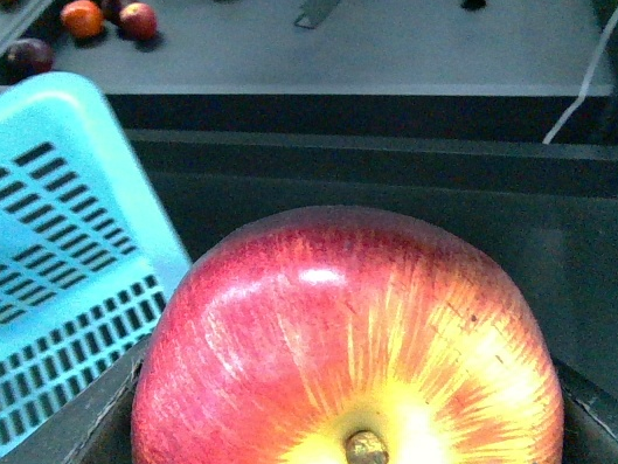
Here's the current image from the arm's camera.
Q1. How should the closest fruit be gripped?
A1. Gently, to avoid bruising it

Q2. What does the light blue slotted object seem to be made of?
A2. It seems to be made of plastic.

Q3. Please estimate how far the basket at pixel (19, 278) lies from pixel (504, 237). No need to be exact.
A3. approximately 21 inches

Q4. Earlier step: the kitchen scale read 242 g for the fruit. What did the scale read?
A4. 242 g

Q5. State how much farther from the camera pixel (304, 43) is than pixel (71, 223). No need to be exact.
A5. approximately 22 inches

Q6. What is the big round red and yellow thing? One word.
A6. Apple

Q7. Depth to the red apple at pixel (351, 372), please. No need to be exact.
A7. approximately 2 inches

